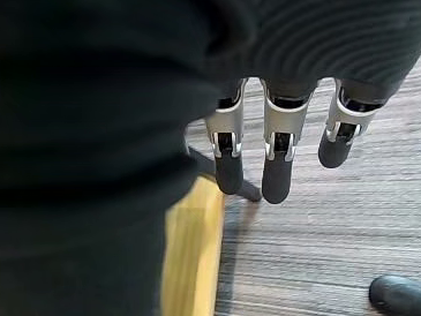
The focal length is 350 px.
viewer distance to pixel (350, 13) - 5.7 cm
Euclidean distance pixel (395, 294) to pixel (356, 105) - 47.7 cm
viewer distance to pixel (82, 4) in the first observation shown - 4.1 cm
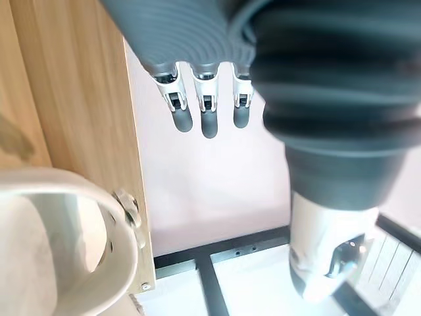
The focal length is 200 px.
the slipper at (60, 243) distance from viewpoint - 10.7 cm
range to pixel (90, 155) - 16.1 cm
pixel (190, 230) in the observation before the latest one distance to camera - 57.2 cm
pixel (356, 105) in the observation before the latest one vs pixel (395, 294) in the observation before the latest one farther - pixel (395, 294) in the observation before the latest one
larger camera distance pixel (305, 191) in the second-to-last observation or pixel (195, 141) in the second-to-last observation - pixel (195, 141) in the second-to-last observation
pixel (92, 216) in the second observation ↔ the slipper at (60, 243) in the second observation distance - 2.0 cm
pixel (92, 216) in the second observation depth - 12.1 cm
